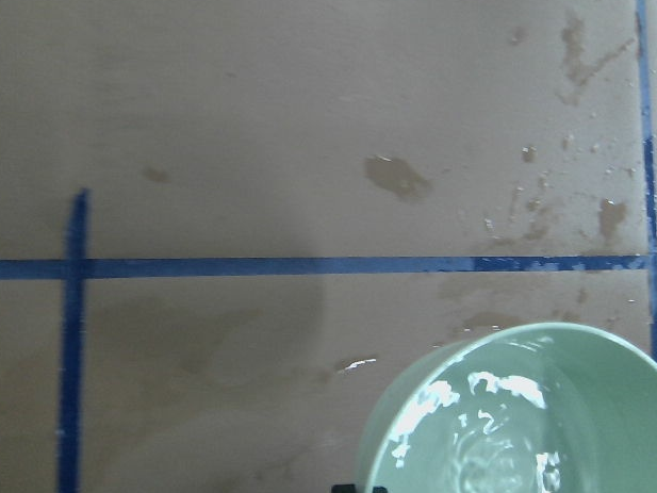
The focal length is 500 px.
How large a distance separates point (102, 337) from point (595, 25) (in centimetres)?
40.1

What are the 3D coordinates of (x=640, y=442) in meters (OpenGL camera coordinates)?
(0.123, -0.078, -0.195)

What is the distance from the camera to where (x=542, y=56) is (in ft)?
1.166

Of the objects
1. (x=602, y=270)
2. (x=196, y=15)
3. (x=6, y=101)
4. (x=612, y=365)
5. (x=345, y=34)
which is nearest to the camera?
(x=612, y=365)

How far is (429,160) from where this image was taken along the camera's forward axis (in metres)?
0.320

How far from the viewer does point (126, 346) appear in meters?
0.256

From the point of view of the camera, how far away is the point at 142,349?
25.8 centimetres

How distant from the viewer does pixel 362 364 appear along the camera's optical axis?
298mm

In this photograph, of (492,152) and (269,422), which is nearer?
(269,422)

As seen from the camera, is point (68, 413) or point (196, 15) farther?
point (196, 15)

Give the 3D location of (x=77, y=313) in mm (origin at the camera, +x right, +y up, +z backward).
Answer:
(-127, -34, -249)

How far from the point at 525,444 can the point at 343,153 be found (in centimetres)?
18.3

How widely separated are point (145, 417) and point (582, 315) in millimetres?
297

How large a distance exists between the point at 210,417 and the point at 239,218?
11.0 centimetres

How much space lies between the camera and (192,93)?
274 millimetres

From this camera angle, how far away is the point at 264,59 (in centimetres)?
28.8

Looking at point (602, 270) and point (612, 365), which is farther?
point (602, 270)

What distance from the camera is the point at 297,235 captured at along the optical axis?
28.9cm

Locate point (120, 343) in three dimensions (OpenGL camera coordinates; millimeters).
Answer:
(-107, -50, -255)

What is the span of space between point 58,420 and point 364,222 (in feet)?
0.642

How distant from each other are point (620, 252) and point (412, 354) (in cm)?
18.6

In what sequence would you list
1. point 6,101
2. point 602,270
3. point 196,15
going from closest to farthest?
point 6,101 → point 196,15 → point 602,270

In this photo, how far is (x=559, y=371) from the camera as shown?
0.684 feet
